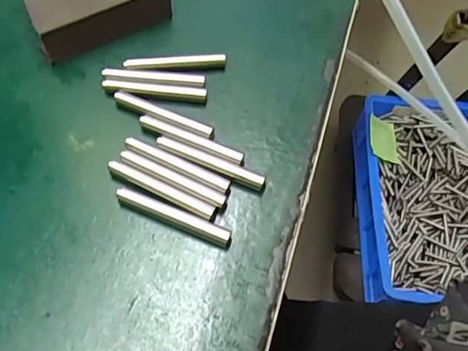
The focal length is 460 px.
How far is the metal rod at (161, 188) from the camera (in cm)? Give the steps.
Edges: (107, 165), (214, 215)
Physical span ≈ 5.7 cm
Apparent span = √((214 − 107)² + (215 − 165)²) = 118 px
Depth = focal length × physical span ÷ apparent span = 460 × 5.7 ÷ 118 = 22.2 cm
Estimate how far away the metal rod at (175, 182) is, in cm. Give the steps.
Edges: (120, 153), (226, 204)
Physical span ≈ 5.7 cm
Apparent span = √((226 − 120)² + (204 − 153)²) = 118 px
Depth = focal length × physical span ÷ apparent span = 460 × 5.7 ÷ 118 = 22.2 cm
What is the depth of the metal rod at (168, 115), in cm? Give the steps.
Edges: (114, 96), (213, 132)
Physical span ≈ 5.6 cm
Apparent span = √((213 − 114)² + (132 − 96)²) = 105 px
Depth = focal length × physical span ÷ apparent span = 460 × 5.6 ÷ 105 = 24.5 cm
